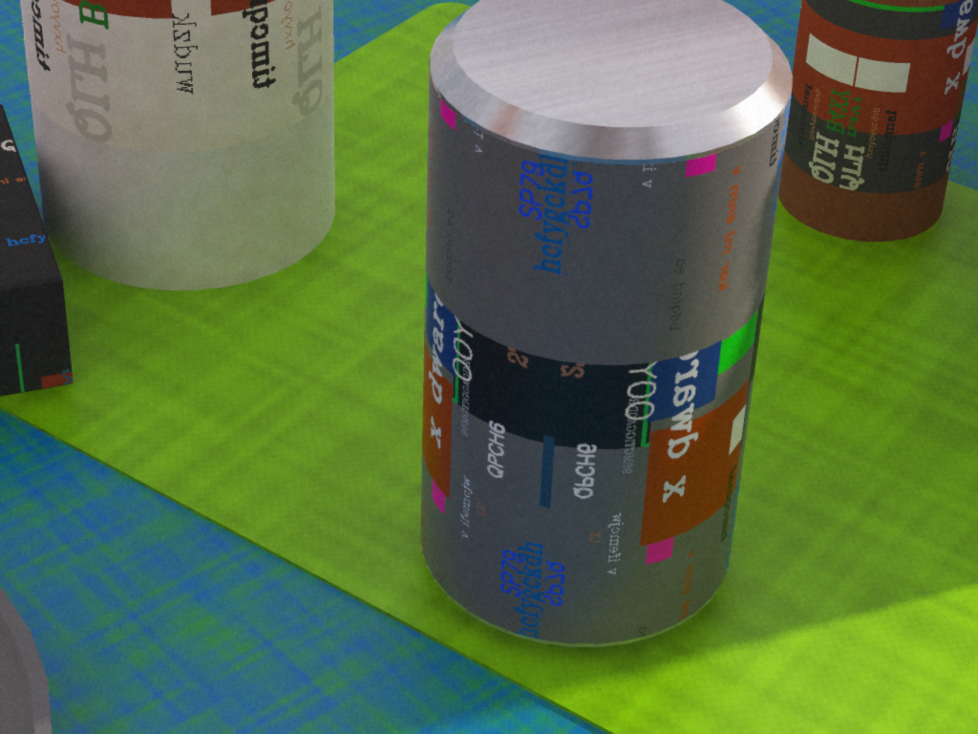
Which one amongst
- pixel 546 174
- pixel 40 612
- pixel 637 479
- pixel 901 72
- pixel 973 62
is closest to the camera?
pixel 546 174

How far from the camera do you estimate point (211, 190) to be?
0.523 m

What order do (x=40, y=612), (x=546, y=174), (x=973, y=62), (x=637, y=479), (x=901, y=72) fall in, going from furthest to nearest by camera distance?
(x=973, y=62), (x=901, y=72), (x=40, y=612), (x=637, y=479), (x=546, y=174)

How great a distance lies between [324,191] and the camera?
552 mm

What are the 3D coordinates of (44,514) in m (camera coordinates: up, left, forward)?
(-0.032, 0.097, 0.470)

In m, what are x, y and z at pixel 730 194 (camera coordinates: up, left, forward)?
(0.030, -0.042, 0.380)

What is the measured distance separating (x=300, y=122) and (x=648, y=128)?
17.7 cm

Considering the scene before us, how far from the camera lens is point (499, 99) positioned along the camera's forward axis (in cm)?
37.5

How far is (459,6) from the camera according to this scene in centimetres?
66.6

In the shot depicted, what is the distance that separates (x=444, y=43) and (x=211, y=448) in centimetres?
13.4

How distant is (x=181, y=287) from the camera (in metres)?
0.538

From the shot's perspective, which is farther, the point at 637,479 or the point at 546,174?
the point at 637,479

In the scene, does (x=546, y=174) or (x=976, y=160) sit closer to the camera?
(x=546, y=174)

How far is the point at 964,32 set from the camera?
0.537 metres

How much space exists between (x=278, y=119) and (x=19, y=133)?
11.0 cm

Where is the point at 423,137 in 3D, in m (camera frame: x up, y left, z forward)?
(0.064, 0.018, 0.602)

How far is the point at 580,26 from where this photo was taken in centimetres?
39.7

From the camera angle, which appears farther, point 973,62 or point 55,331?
point 973,62

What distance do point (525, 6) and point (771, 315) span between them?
0.159 metres

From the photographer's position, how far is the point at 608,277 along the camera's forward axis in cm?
38.2

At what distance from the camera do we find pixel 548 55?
0.388 m

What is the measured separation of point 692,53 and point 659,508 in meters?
0.088

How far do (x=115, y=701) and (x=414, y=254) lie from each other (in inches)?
6.64
